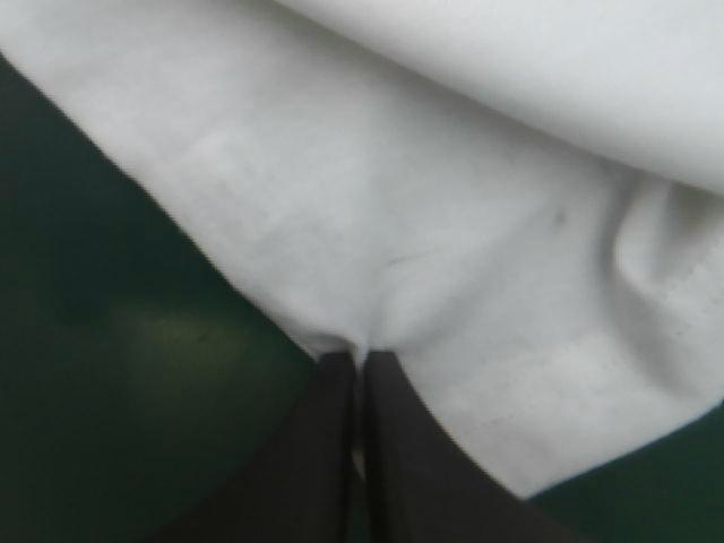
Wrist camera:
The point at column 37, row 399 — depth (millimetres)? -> Estimated at 113 millimetres.
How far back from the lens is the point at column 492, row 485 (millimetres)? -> The depth is 70 millimetres.
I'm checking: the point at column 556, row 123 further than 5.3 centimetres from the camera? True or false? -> True
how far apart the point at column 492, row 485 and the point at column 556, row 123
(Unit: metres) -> ~0.058 metres
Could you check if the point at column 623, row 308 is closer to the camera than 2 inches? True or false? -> False
